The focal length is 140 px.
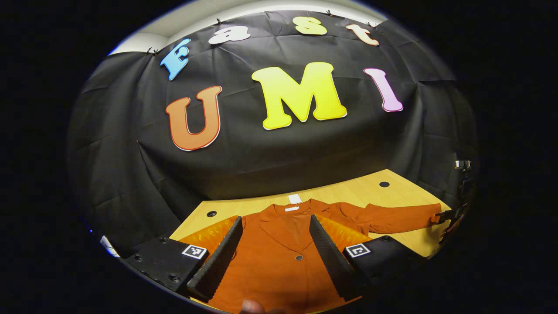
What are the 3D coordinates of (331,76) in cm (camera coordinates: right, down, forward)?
(22.5, -39.9, 45.1)

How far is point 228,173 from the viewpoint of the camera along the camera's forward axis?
0.591 meters

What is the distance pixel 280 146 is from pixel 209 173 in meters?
0.356

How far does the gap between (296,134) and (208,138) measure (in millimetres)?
371

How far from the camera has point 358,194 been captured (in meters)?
0.495

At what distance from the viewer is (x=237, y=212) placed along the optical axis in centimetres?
56.4

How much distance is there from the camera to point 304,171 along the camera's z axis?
0.595 meters

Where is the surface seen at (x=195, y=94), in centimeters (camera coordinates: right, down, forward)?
(-38.0, -35.0, 49.9)

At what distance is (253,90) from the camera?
1.608 ft

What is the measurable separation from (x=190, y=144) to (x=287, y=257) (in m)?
0.626

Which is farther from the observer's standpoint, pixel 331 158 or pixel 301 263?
pixel 331 158

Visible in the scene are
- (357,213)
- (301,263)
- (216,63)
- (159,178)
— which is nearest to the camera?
(301,263)

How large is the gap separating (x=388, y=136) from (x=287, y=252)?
69.7cm

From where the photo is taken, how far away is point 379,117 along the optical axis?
1.586 feet

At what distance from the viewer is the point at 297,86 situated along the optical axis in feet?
1.555

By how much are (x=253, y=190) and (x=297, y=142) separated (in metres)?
0.331

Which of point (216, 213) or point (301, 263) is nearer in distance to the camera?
point (301, 263)

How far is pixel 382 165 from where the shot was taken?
0.588m

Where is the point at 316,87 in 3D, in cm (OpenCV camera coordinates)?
(15.6, -33.4, 47.0)

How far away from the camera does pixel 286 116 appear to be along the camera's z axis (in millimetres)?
510

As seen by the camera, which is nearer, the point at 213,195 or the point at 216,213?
the point at 216,213

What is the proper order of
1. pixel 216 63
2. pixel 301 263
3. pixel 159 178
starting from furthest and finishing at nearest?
1. pixel 159 178
2. pixel 216 63
3. pixel 301 263

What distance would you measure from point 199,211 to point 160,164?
37.6 centimetres
